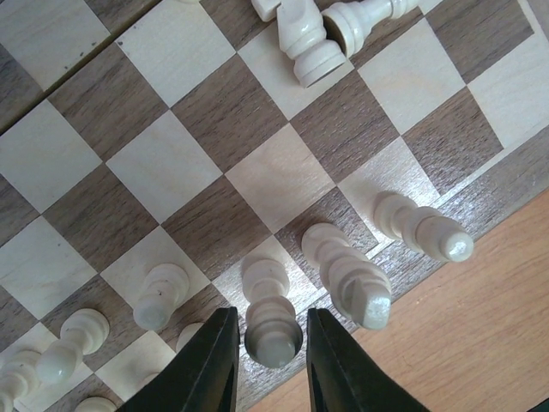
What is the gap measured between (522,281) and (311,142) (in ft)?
0.45

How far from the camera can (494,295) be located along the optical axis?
0.552 feet

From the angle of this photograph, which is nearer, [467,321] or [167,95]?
[167,95]

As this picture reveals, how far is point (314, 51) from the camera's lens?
104mm

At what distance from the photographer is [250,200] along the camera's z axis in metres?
0.13

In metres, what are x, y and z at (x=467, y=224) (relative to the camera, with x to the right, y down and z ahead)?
(0.080, 0.007, 0.135)

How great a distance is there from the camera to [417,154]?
128mm

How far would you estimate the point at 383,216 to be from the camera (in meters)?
0.12

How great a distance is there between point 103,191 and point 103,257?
25mm

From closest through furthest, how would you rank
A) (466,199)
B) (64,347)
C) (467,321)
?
(64,347) < (466,199) < (467,321)

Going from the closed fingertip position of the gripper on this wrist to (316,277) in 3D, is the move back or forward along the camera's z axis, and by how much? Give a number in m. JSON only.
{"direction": "forward", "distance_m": 0.039}

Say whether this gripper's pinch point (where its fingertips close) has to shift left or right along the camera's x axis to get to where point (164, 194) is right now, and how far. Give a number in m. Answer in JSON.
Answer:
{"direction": "left", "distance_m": 0.040}

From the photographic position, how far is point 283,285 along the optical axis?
0.401 ft

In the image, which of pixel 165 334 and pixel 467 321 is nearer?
pixel 165 334

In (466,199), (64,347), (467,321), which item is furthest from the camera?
(467,321)

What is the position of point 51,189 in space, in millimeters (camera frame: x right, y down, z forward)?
(-79, -7, 120)

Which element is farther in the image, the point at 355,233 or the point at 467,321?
the point at 467,321

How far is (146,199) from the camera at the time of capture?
123 mm

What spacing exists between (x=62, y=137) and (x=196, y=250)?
0.06m

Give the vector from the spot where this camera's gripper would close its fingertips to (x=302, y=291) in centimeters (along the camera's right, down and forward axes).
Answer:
(1.2, -0.1, 3.9)

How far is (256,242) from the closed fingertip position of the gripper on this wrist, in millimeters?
40

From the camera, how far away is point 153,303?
10.4 cm

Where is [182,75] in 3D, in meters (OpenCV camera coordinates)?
(-0.031, -0.046, 0.116)

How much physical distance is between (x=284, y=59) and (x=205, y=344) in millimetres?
96

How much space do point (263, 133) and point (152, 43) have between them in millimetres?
48

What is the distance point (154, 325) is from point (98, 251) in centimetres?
4.1

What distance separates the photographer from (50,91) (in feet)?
0.38
